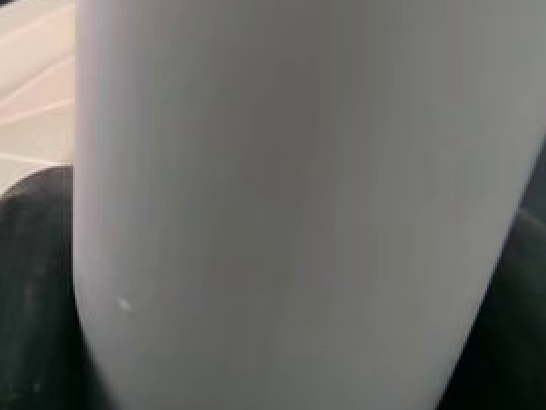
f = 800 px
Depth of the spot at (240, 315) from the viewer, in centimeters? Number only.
5.7
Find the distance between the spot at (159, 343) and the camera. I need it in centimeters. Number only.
6.0
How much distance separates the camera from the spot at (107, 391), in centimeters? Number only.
6.4
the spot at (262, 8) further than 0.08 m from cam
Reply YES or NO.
NO
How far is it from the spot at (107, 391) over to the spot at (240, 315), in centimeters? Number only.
1.5
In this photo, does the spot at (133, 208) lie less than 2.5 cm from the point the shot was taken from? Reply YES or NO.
NO
